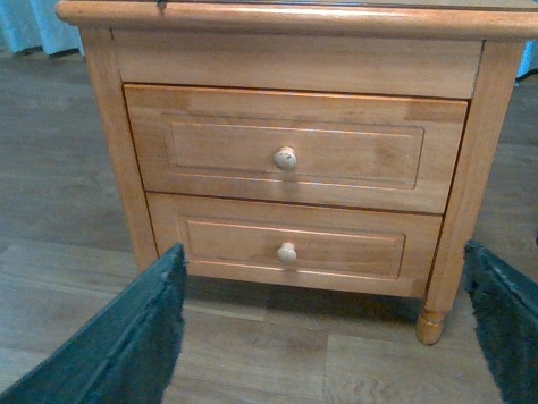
Query: Would you say the shut drawer at 371,142 is left or right of the gripper?
Result: right
Query: How far ahead of the fingertips, along the approach axis, is the shut drawer at 371,142 in cm? Round it. Just the number.
Result: 36
